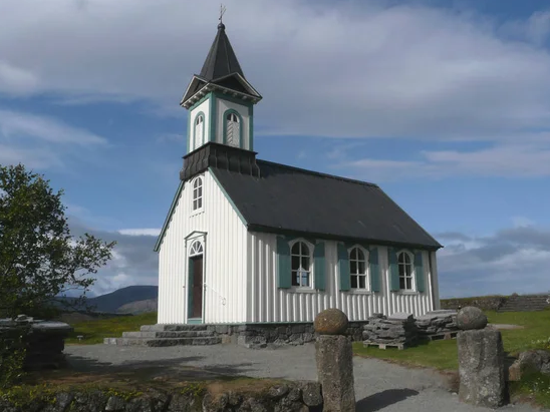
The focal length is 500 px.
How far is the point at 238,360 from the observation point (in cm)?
1282

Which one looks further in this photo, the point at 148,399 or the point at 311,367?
the point at 311,367

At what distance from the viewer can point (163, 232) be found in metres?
21.4

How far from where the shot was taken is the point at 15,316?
7.14m

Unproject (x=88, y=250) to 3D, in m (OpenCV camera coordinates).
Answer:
(-2.97, 0.70, 8.07)

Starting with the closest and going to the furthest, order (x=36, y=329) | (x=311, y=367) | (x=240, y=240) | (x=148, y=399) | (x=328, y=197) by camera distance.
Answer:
(x=148, y=399), (x=36, y=329), (x=311, y=367), (x=240, y=240), (x=328, y=197)

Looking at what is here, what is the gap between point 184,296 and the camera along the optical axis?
19.1m

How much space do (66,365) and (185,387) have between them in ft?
15.0

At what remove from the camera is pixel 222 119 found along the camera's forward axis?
771 inches

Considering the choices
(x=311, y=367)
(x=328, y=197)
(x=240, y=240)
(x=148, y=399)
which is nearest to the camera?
(x=148, y=399)

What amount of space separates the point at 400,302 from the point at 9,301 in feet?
52.6

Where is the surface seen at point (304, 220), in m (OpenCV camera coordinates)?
(1.08, 0.51, 18.25)

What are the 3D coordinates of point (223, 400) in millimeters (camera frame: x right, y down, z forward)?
(-708, 2671, 6923)

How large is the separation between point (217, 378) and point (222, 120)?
493 inches

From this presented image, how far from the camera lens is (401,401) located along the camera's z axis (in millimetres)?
8617

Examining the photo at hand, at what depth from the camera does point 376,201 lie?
932 inches

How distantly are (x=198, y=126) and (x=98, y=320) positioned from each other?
17413 mm

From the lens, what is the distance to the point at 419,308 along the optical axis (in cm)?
2067

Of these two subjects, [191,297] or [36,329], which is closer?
[36,329]

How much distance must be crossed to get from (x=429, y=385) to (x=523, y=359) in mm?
1803

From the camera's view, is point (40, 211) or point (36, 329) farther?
point (36, 329)

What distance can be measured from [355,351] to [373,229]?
661cm

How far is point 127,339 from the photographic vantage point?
15517mm
